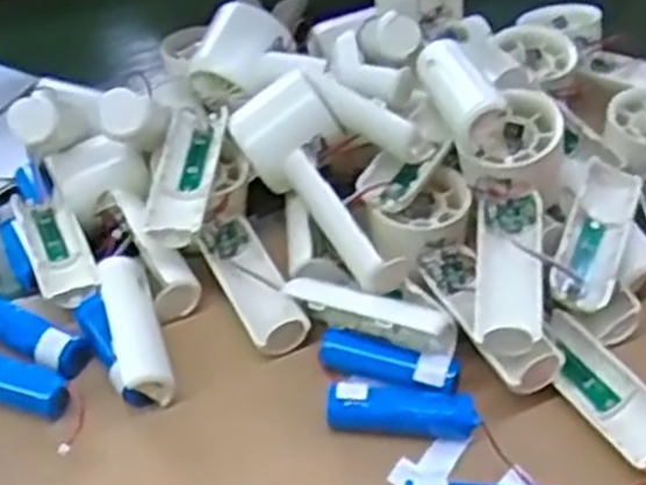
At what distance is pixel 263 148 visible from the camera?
538mm

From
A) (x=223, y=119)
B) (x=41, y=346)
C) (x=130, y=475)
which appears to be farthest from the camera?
(x=223, y=119)

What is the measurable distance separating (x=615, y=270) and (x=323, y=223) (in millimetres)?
159

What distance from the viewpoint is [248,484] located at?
1.460 feet

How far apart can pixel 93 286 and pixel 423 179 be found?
19.5cm

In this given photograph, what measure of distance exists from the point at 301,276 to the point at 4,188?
0.778 feet

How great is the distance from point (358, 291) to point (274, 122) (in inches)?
4.45

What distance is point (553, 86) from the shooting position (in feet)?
2.022

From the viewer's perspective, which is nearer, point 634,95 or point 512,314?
point 512,314

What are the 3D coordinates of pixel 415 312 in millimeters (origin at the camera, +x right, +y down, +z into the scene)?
(48, 36, 479)

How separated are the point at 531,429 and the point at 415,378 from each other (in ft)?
0.211

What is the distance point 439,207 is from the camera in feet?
1.718

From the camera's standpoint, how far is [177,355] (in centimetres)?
50.4

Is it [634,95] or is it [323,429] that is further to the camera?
[634,95]

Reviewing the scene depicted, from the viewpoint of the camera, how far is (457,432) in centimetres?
45.6

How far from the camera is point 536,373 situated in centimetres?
46.0

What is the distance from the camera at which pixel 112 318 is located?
49.7cm

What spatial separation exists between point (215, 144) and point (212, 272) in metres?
0.073

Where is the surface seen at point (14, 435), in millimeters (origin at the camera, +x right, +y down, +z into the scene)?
(-158, 99, 468)

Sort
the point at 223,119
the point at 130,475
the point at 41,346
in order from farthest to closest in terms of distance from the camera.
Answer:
1. the point at 223,119
2. the point at 41,346
3. the point at 130,475

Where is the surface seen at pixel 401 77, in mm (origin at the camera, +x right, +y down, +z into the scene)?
(46, -98, 554)

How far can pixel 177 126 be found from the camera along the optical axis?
547 mm

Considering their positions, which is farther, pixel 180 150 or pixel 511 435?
pixel 180 150
